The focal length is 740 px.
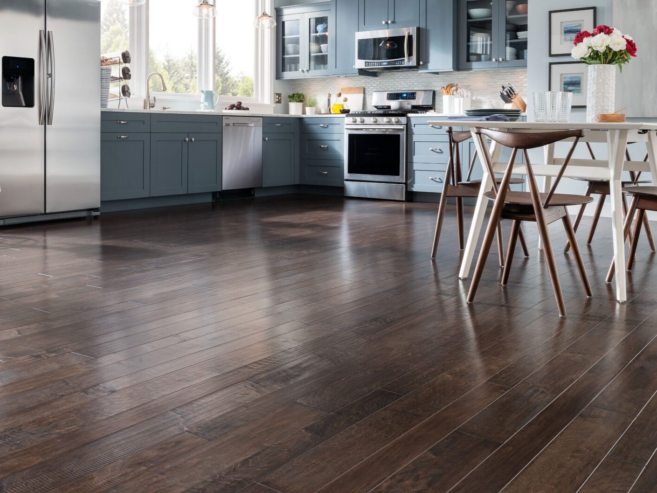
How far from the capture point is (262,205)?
683cm

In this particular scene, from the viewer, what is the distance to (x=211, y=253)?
13.6 feet

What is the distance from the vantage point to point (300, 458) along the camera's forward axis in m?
1.56

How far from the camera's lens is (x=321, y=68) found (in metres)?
8.23

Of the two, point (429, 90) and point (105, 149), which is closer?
point (105, 149)

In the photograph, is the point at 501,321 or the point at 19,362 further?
the point at 501,321

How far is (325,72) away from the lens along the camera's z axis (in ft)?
26.8

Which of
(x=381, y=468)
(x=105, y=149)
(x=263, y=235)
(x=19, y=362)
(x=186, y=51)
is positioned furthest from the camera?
(x=186, y=51)

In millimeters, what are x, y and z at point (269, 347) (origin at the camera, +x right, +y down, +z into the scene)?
(-189, 325, 2363)

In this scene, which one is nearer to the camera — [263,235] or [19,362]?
[19,362]

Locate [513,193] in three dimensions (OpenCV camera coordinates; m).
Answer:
(0.87, -0.25, 3.46)

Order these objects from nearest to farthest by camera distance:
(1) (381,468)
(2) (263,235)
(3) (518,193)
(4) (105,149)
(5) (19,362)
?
(1) (381,468), (5) (19,362), (3) (518,193), (2) (263,235), (4) (105,149)

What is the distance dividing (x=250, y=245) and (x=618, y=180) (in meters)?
2.15

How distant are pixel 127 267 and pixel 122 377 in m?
1.75

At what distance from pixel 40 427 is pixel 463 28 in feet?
20.9

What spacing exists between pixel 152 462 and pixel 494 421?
0.81 metres

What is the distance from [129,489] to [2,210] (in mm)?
4138

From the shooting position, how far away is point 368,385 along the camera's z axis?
202cm

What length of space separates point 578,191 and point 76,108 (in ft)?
13.4

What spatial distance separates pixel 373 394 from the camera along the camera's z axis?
1.95m

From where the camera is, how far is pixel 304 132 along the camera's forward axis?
8094 millimetres

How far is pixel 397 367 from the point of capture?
7.16 ft

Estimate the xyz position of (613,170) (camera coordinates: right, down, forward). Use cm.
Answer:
(120, -32, 313)
